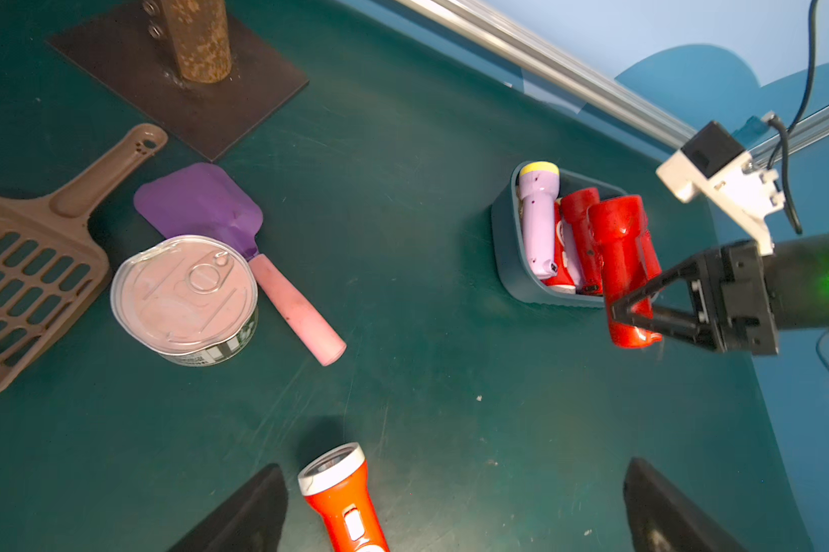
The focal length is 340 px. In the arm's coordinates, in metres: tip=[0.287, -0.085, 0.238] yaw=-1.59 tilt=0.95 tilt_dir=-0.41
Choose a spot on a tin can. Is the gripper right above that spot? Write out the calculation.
Tin can: pixel (186, 297)
Spot straight below the gripper: (327, 429)
Error right in the image ≈ -0.106 m
Error up in the image ≈ 0.077 m
Image right, in the arm's axes = (cos(yaw), sin(yaw)) = (cos(-1.59), sin(-1.59)) = (-0.019, -1.000)
Image up, in the arm's axes = (-sin(yaw), cos(yaw)) = (1.000, -0.019)
Move = error right · image right + error up · image up = -0.106 · (-0.019, -1.000) + 0.077 · (1.000, -0.019) = (0.079, 0.105) m
Goal = tip + move = (0.287, -0.085) + (0.079, 0.105) = (0.366, 0.020) m
Length of the move = √(0.079² + 0.105²) = 0.131 m
Lined up (within 0.02 m)? 0.131 ≥ 0.02, so no
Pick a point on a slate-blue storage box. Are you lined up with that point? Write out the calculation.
Slate-blue storage box: pixel (505, 257)
Spot straight below the gripper: (327, 429)
Error right in the image ≈ 0.162 m
Error up in the image ≈ 0.161 m
Image right, in the arm's axes = (cos(yaw), sin(yaw)) = (cos(-1.59), sin(-1.59)) = (-0.019, -1.000)
Image up, in the arm's axes = (-sin(yaw), cos(yaw)) = (1.000, -0.019)
Move = error right · image right + error up · image up = 0.162 · (-0.019, -1.000) + 0.161 · (1.000, -0.019) = (0.158, -0.165) m
Goal = tip + move = (0.287, -0.085) + (0.158, -0.165) = (0.445, -0.250) m
Length of the move = √(0.158² + (-0.165)²) = 0.228 m
Lined up (within 0.02 m)? 0.228 ≥ 0.02, so no
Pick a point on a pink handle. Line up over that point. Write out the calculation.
Pink handle: pixel (291, 308)
Spot straight below the gripper: (327, 429)
Error right in the image ≈ -0.043 m
Error up in the image ≈ 0.086 m
Image right, in the arm's axes = (cos(yaw), sin(yaw)) = (cos(-1.59), sin(-1.59)) = (-0.019, -1.000)
Image up, in the arm's axes = (-sin(yaw), cos(yaw)) = (1.000, -0.019)
Move = error right · image right + error up · image up = -0.043 · (-0.019, -1.000) + 0.086 · (1.000, -0.019) = (0.087, 0.041) m
Goal = tip + move = (0.287, -0.085) + (0.087, 0.041) = (0.374, -0.044) m
Length of the move = √(0.087² + 0.041²) = 0.096 m
Lined up already (within 0.02 m)? 0.096 ≥ 0.02, so no
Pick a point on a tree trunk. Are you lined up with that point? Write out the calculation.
Tree trunk: pixel (186, 10)
Spot straight below the gripper: (327, 429)
Error right in the image ≈ -0.150 m
Error up in the image ≈ 0.280 m
Image right, in the arm's axes = (cos(yaw), sin(yaw)) = (cos(-1.59), sin(-1.59)) = (-0.019, -1.000)
Image up, in the arm's axes = (-sin(yaw), cos(yaw)) = (1.000, -0.019)
Move = error right · image right + error up · image up = -0.150 · (-0.019, -1.000) + 0.280 · (1.000, -0.019) = (0.283, 0.145) m
Goal = tip + move = (0.287, -0.085) + (0.283, 0.145) = (0.570, 0.060) m
Length of the move = √(0.283² + 0.145²) = 0.318 m
Lined up (within 0.02 m)? 0.318 ≥ 0.02, so no
